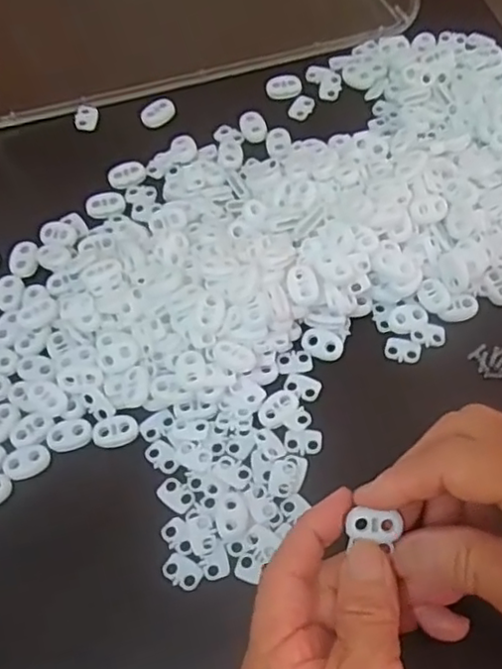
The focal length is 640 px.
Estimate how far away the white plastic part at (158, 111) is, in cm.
40.8
